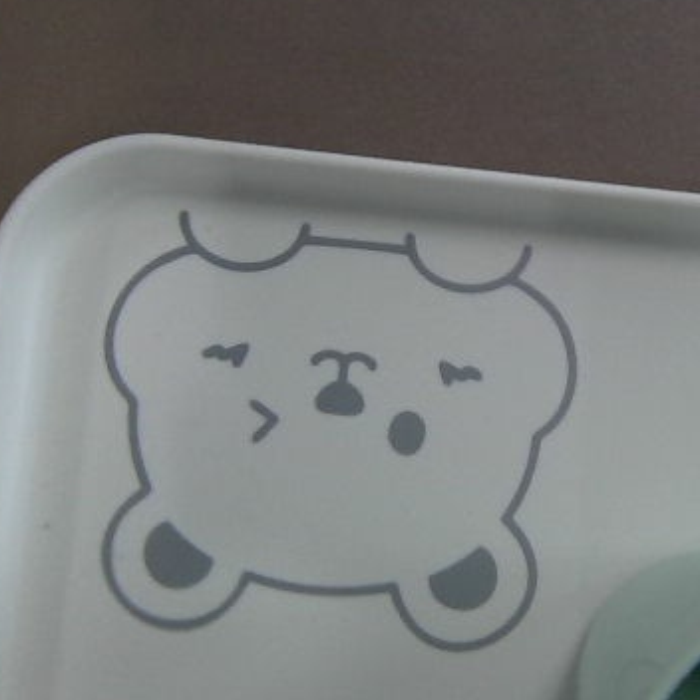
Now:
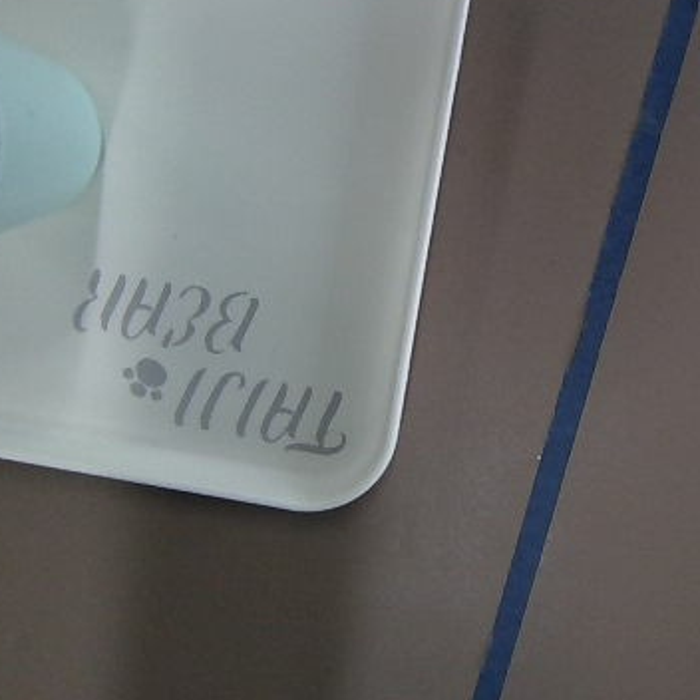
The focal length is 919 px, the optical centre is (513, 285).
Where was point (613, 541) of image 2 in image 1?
out of view
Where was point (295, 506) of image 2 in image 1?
out of view
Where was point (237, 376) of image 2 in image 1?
out of view
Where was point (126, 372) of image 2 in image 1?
out of view
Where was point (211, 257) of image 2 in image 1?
out of view
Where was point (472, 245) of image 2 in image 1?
out of view
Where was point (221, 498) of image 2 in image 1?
out of view
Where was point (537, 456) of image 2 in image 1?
out of view
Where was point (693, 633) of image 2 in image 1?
out of view
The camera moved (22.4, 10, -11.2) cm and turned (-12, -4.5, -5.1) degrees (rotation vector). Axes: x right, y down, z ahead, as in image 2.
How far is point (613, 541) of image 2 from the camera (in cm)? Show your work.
Match in image 1: out of view, so can't triangulate
Estimated depth ≈ 34.4 cm
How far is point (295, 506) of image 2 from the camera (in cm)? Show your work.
Match in image 1: out of view, so can't triangulate
Estimated depth ≈ 33.6 cm
